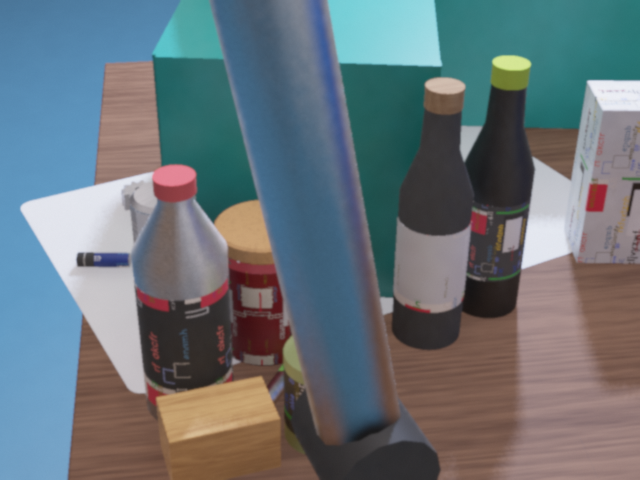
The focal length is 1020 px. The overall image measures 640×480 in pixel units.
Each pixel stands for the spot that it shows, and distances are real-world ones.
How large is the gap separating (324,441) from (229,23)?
259 millimetres

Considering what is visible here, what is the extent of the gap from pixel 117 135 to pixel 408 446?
2.461ft

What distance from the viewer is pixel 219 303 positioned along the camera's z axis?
739 millimetres

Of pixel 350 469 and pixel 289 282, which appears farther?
pixel 350 469

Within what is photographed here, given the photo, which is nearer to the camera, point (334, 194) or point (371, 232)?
point (334, 194)

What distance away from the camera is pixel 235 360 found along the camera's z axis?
854 mm

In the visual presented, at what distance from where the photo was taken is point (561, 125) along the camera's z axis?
1230mm

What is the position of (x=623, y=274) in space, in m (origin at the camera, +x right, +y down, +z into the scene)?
(0.290, 0.033, 0.970)

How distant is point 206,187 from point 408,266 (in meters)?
0.191

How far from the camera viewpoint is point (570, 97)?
47.66 inches

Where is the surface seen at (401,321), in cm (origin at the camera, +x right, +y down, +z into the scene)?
(7.0, 7.0, 86.6)

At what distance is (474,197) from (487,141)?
50mm

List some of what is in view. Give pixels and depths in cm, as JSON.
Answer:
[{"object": "bottle", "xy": [499, 194], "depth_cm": 84.0}]

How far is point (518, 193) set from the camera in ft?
2.764

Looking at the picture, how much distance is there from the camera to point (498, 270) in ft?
2.887

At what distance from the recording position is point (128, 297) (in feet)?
3.049

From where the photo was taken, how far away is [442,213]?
0.796 meters

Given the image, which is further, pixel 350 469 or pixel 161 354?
pixel 161 354
